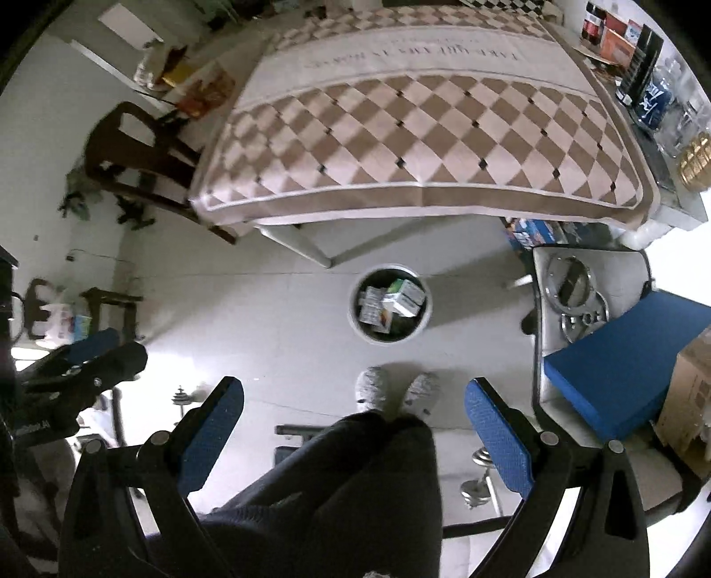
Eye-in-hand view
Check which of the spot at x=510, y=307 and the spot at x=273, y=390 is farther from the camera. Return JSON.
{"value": "spot at x=273, y=390"}
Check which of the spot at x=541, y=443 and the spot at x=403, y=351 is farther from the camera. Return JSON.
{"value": "spot at x=403, y=351"}
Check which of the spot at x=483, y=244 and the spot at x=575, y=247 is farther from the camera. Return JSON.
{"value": "spot at x=483, y=244"}
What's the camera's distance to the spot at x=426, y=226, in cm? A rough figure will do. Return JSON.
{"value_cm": 110}
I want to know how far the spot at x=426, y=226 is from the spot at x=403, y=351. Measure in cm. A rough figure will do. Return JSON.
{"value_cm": 52}
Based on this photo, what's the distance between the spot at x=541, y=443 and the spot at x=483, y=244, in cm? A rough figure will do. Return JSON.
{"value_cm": 110}
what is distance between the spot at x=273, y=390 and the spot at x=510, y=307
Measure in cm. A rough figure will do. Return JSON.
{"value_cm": 108}
